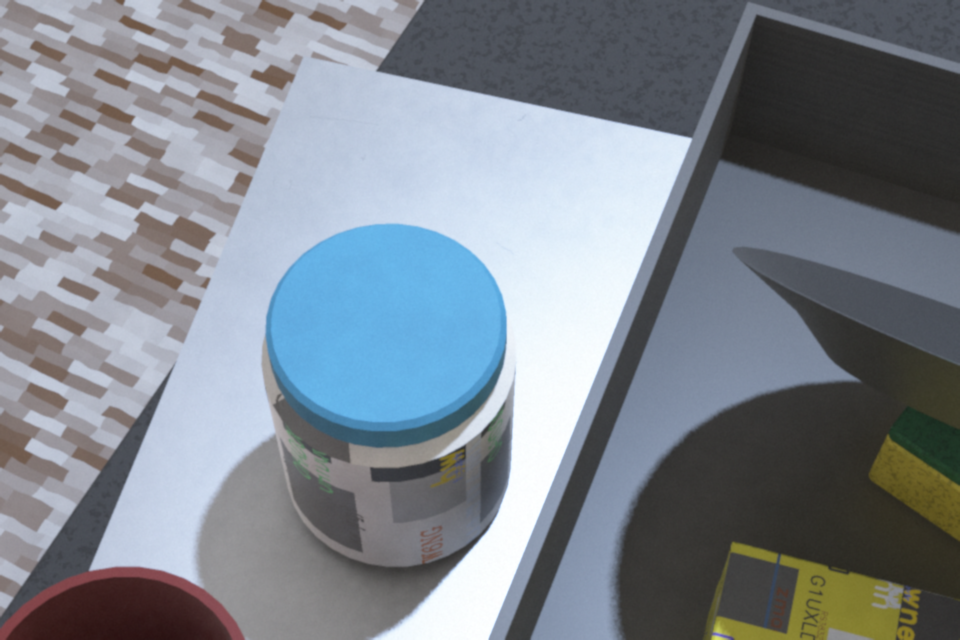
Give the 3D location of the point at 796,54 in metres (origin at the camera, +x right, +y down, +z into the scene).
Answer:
(0.119, -0.100, 0.610)

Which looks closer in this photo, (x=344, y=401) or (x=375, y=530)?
(x=344, y=401)

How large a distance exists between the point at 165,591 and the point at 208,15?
1.548m

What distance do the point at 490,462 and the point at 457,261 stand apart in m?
0.068

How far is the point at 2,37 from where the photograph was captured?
1901 mm

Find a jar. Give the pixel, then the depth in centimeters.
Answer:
[392, 392], 48.5 centimeters

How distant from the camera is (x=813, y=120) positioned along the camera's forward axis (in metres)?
0.637

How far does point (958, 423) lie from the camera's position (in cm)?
43.2

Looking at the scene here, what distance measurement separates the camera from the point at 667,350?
2.001 feet

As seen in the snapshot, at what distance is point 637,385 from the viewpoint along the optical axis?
602 millimetres

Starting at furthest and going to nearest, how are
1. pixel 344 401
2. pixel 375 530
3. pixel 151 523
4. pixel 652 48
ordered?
pixel 652 48, pixel 151 523, pixel 375 530, pixel 344 401

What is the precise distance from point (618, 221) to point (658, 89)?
0.229 feet

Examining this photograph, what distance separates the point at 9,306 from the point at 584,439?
1.313m

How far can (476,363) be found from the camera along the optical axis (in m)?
0.490

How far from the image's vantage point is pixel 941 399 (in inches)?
16.84

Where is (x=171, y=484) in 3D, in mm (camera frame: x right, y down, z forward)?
(-111, 59, 584)

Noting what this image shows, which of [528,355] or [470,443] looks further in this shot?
[528,355]

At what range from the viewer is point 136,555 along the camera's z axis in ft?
1.870
